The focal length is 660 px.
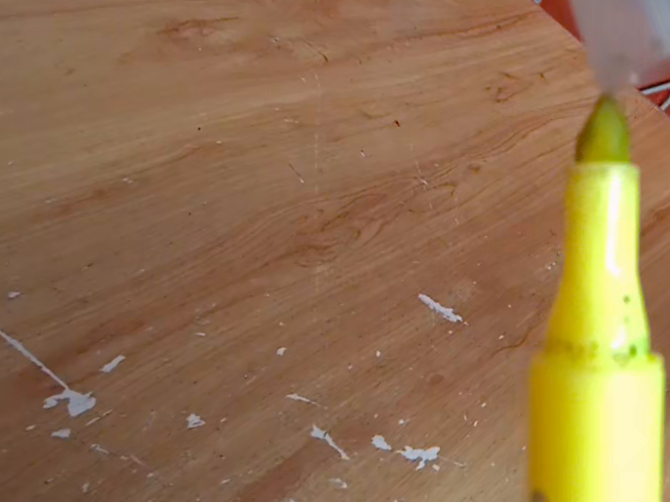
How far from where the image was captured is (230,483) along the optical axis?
0.306 m

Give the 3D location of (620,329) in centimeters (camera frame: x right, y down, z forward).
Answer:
(2.9, 0.7, 6.2)

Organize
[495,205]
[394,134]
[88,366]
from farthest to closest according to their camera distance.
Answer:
[394,134] > [495,205] > [88,366]

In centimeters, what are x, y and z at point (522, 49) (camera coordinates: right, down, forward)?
(17.5, -18.1, 61.2)

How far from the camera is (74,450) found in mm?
310

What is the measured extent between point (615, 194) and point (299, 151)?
396 mm

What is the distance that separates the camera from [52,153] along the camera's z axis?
417 millimetres

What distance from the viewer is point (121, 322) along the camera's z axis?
1.158ft

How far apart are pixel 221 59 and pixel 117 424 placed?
0.261 meters

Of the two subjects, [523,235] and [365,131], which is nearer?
[523,235]

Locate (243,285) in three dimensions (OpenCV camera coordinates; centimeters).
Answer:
(-4.1, 1.7, 37.8)

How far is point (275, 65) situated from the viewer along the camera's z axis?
509mm

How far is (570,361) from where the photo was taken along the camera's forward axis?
0.063 metres

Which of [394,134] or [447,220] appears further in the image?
[394,134]

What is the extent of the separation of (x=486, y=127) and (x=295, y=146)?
15.3cm

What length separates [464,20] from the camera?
2.036 feet

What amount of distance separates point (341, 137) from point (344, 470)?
22.8cm

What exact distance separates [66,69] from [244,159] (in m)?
0.107

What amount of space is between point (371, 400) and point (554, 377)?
283 millimetres

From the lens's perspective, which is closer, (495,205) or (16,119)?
(16,119)

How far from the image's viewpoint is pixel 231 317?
36.4 cm

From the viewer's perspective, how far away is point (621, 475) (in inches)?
2.38

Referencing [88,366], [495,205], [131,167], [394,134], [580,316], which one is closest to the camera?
[580,316]
